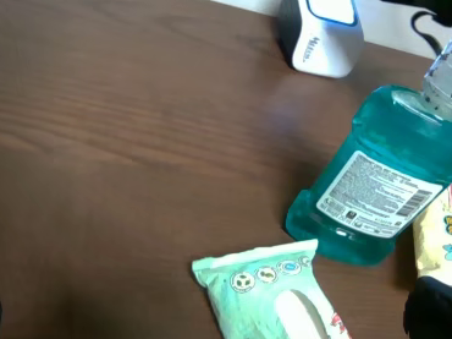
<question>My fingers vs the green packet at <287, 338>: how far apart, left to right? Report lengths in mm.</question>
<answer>39 millimetres right</answer>
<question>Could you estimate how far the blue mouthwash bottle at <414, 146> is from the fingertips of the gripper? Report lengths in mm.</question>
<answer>175 millimetres</answer>
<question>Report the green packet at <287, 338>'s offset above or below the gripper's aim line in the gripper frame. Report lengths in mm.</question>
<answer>100 millimetres down</answer>
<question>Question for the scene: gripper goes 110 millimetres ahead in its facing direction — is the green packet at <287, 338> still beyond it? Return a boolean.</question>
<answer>False</answer>
